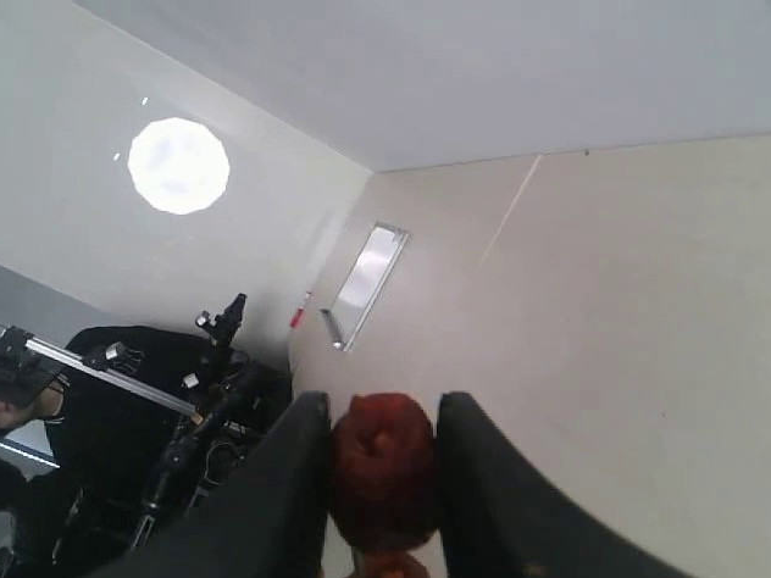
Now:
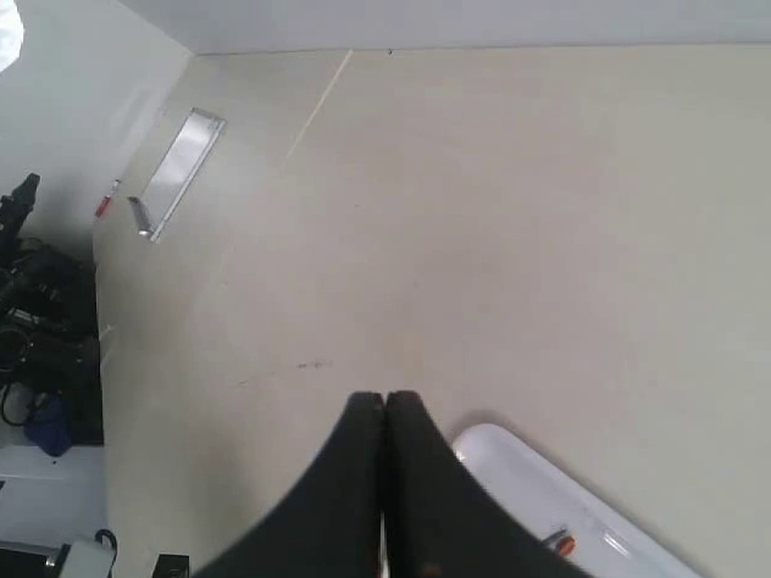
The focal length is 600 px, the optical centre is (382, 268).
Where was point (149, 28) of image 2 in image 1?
[335, 155]
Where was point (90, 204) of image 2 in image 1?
[286, 316]
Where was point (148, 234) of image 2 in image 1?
[341, 346]
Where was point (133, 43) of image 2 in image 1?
[321, 170]
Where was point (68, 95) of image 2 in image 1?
[268, 221]
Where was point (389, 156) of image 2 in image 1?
[602, 263]
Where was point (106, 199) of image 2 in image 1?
[299, 310]
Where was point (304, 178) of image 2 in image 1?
[500, 288]
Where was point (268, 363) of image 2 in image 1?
hidden
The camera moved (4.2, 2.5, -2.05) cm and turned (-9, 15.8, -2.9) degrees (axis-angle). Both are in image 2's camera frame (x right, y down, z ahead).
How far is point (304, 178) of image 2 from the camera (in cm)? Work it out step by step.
In image 1: (500, 288)
Lens distortion: small
Without the rotation = (500, 288) rotated by (9, -15.8, 2.9) degrees = (334, 195)
Disparity in x = 334 − 304 = 30 px
Pixels from centre = 334 − 382 = -48 px
Depth = (focal length × move right − pixels from centre × move ahead) / disparity = (600 × 4.2 − (-48) × (-2.05)) / 30 = (2520 − 98.4) / 30 = 2421.6 / 30 = 80.7 cm
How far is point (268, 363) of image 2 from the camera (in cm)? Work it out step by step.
In image 1: hidden, so can't triangulate
Depth by eye ≈ 63.3 cm
